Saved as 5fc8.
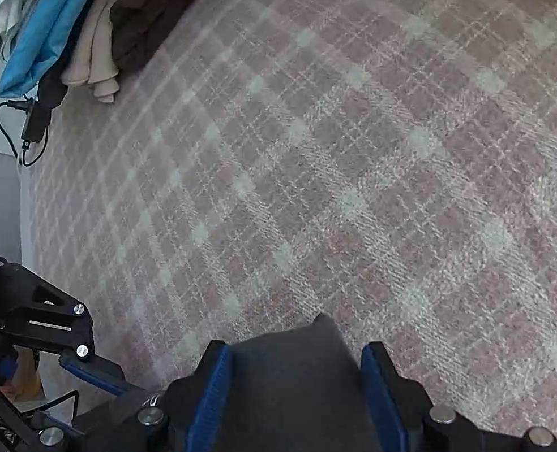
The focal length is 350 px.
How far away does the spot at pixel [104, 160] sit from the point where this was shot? 0.287 m.
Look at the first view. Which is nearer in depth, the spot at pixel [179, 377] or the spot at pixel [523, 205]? The spot at pixel [523, 205].
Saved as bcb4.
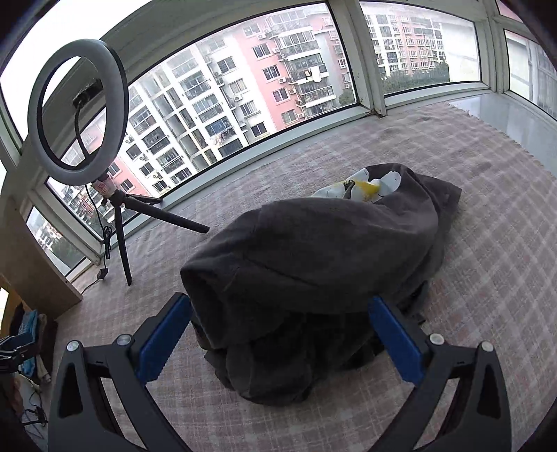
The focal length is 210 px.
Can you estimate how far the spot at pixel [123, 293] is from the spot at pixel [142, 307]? 0.096 m.
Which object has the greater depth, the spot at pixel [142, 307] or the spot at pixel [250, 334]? The spot at pixel [142, 307].
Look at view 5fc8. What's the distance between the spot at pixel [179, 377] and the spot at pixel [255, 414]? 0.086 m.
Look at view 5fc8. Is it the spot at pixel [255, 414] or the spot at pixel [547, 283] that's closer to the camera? The spot at pixel [547, 283].
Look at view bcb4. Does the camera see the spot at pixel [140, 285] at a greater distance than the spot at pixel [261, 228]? Yes.
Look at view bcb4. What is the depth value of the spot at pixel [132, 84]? 0.270 m.
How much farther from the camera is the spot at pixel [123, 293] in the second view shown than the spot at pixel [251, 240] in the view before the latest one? 0.161 m.
